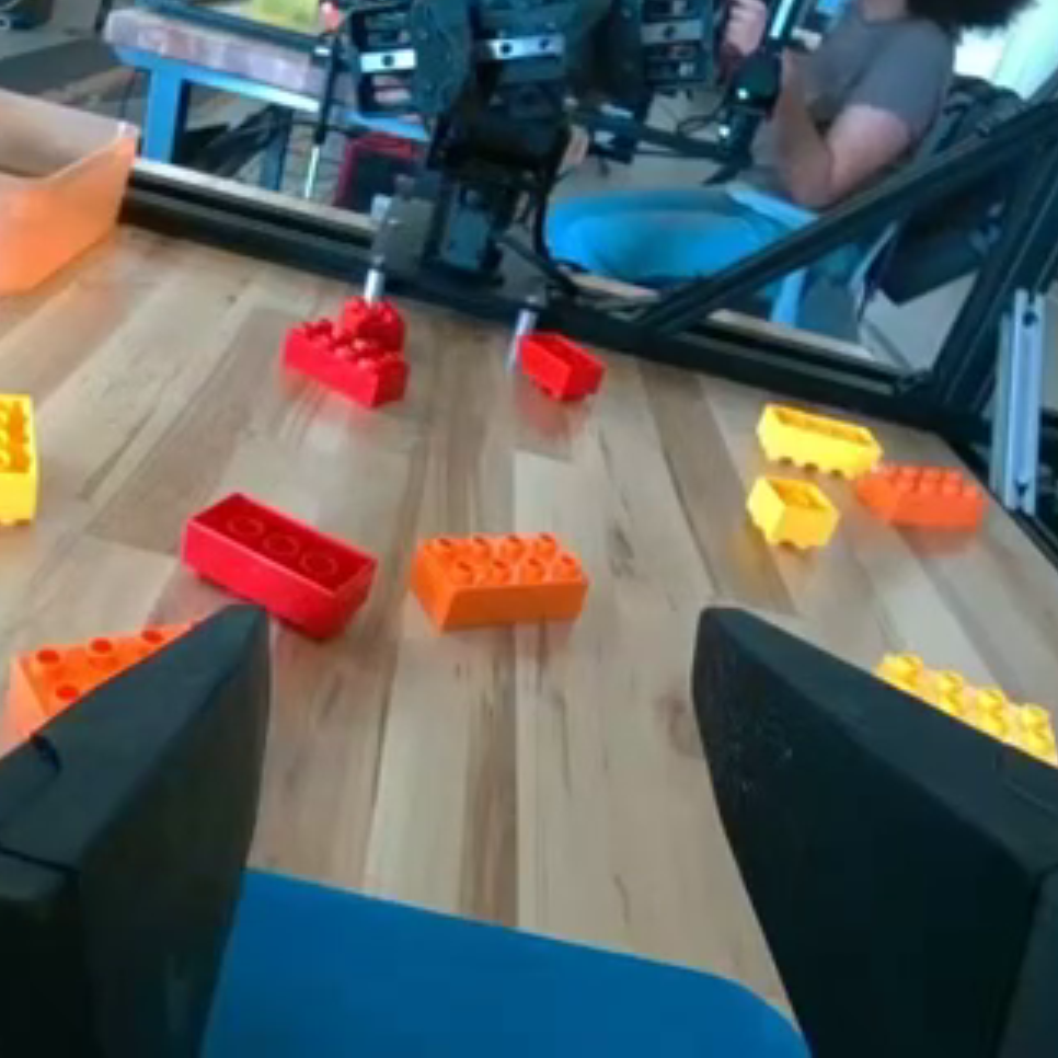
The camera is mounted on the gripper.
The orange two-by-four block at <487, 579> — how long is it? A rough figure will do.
7cm

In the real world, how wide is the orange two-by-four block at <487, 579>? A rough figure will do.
3cm

